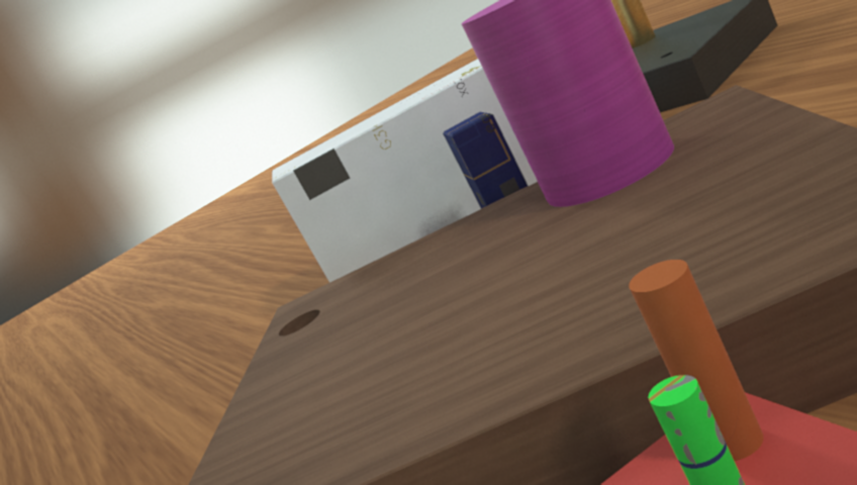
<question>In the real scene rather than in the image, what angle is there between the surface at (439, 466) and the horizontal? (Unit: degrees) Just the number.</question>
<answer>90</answer>
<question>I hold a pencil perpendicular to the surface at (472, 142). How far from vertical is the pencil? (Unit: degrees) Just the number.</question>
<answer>90</answer>
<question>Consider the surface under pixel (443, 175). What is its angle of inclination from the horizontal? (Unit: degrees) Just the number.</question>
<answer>90</answer>
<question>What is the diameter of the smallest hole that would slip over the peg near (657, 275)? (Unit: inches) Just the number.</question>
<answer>0.4</answer>
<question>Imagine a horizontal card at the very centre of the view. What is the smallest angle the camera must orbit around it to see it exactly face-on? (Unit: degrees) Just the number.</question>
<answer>75</answer>
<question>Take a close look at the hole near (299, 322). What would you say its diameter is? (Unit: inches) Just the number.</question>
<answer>0.7</answer>
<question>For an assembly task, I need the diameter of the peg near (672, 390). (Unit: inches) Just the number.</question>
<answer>0.3</answer>
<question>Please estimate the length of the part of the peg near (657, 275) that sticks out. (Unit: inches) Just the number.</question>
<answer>1.4</answer>
